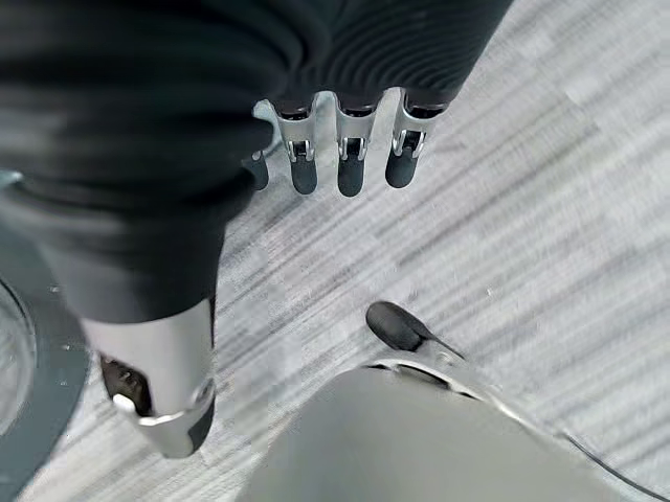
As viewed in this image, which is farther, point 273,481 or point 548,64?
point 548,64

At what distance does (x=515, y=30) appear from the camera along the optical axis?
550 millimetres

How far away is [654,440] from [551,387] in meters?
0.16

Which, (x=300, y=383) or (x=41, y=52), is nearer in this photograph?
(x=41, y=52)

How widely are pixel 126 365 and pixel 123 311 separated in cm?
2.0

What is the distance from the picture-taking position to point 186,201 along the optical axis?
0.07m

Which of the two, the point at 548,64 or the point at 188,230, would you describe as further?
the point at 548,64

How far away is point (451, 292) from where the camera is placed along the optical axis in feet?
1.82

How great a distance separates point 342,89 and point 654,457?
0.71 m

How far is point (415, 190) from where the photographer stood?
0.58 m

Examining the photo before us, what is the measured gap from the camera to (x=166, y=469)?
2.238 ft

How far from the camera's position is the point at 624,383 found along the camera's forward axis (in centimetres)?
49.2

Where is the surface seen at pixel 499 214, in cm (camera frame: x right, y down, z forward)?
(29.7, -8.6, 54.1)

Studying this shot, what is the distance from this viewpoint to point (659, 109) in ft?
1.60

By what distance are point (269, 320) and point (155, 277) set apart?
1.894ft

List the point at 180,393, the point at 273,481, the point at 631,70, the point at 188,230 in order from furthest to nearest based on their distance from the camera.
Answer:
the point at 631,70
the point at 273,481
the point at 180,393
the point at 188,230

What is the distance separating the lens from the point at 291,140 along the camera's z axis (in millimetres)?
180

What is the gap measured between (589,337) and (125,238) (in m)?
0.64

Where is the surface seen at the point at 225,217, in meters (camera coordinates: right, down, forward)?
(-0.022, -0.012, 0.078)

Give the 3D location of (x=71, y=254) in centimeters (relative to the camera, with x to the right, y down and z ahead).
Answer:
(-5.0, -0.3, 6.7)

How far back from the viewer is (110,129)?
55mm

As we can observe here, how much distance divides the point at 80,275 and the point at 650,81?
0.76 metres

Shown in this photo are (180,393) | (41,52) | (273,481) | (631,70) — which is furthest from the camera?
(631,70)
